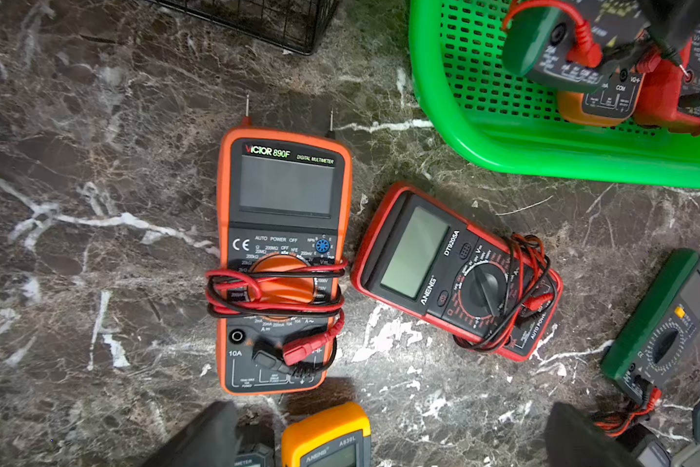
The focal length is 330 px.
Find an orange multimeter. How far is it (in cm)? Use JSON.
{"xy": [282, 173], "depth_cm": 20.2}
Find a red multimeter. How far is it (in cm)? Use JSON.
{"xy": [481, 285], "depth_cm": 27.2}
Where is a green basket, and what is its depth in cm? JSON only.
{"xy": [491, 112], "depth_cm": 27.8}
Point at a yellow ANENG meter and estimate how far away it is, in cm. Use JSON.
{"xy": [325, 444], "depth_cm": 24.9}
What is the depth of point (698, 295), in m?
0.380
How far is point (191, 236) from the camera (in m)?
0.230
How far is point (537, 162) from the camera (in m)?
0.193
